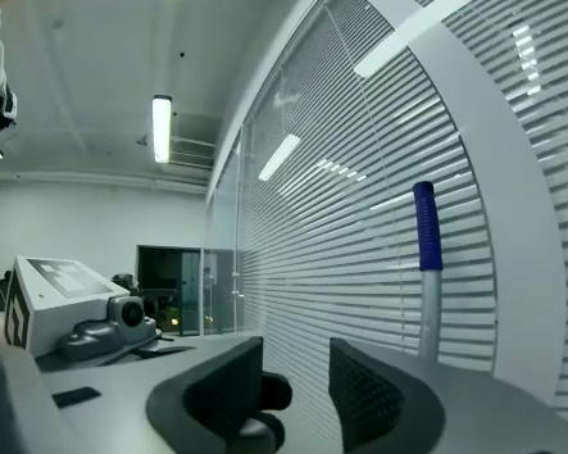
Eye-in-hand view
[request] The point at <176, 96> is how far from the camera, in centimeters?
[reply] approximately 241.6 cm
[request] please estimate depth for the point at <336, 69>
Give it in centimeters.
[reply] approximately 54.3 cm
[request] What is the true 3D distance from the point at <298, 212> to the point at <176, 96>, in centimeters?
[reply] approximately 304.9 cm
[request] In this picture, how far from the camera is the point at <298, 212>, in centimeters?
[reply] approximately 65.7 cm
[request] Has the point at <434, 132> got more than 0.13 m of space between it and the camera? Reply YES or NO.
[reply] YES
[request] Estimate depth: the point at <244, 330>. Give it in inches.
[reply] approximately 40.2 in
